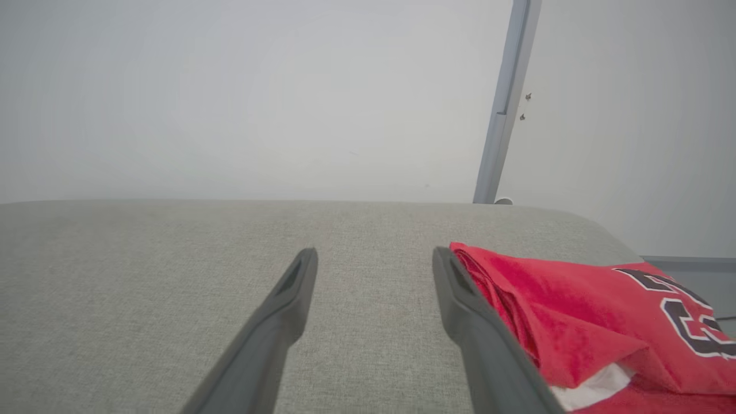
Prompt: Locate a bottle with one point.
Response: can't see any bottle

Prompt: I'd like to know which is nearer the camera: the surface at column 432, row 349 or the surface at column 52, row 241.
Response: surface at column 432, row 349

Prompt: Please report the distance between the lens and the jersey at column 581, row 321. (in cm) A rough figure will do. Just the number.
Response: 19

